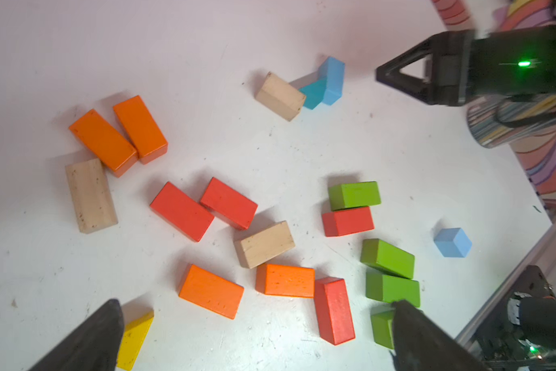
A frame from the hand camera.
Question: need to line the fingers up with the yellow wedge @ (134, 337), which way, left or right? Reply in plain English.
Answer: Left, as far as I can tell.

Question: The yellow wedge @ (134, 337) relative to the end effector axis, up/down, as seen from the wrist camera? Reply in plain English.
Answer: Jog 14.3 centimeters down.

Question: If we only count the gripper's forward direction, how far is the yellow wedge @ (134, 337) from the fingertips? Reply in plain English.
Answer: Estimated 8.1 centimeters.

